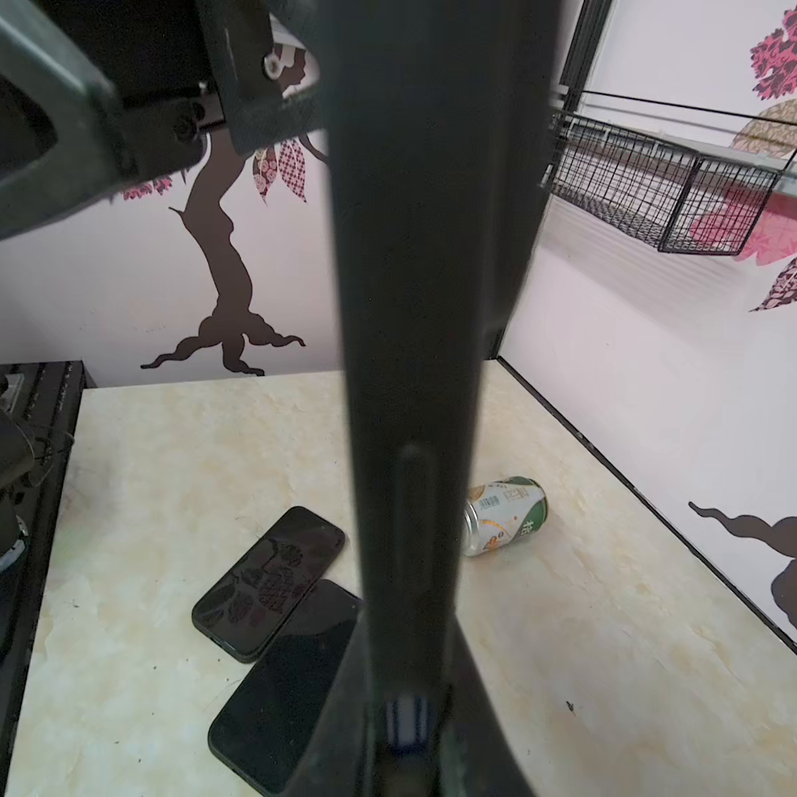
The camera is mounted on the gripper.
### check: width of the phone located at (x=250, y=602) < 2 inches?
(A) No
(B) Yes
A

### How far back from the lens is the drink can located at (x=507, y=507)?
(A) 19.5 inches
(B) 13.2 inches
A

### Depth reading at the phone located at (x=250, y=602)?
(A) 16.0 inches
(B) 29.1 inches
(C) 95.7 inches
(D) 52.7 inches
A

